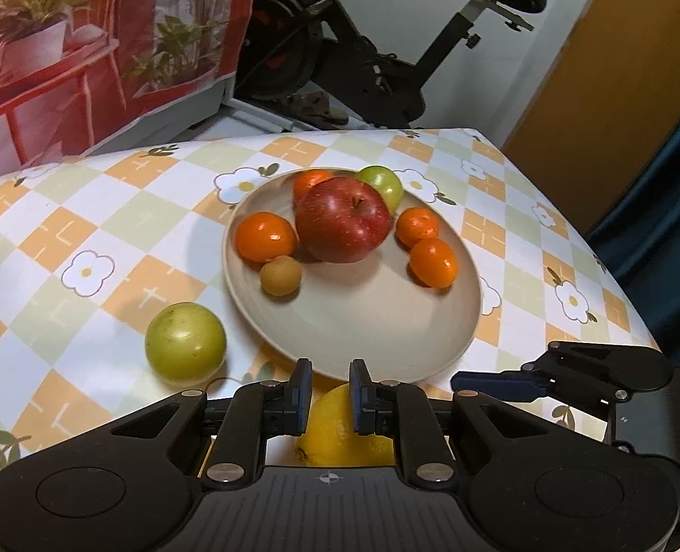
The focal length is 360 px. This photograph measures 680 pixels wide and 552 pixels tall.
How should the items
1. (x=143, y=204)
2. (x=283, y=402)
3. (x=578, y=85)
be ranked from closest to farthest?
(x=283, y=402), (x=143, y=204), (x=578, y=85)

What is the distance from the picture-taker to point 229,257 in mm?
227

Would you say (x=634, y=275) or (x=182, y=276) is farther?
(x=634, y=275)

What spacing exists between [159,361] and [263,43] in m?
1.24

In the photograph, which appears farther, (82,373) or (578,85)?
(578,85)

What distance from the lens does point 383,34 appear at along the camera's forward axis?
1.13 meters

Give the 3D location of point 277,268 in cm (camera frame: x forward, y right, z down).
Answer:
(23.0, -4.1, -0.5)

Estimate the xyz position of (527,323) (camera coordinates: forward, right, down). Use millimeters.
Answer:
(299, 176, 44)

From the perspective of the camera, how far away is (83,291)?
0.669ft

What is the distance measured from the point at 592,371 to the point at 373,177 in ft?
0.72

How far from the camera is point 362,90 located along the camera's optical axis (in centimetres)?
109.5

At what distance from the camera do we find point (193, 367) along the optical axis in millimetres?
172

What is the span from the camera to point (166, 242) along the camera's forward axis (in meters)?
0.25

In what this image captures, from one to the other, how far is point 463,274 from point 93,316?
0.932 ft

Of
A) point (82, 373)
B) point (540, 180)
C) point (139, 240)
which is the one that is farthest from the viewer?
point (540, 180)

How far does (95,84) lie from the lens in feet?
1.88

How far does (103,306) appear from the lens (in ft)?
0.67

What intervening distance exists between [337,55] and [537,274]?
1032mm

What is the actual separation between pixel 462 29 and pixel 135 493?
45.31 inches

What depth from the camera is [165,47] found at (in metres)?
0.71

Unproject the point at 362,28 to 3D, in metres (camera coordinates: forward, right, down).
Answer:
(1.148, 0.093, -0.969)

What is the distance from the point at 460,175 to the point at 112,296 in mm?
404

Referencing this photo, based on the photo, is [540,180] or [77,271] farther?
[540,180]
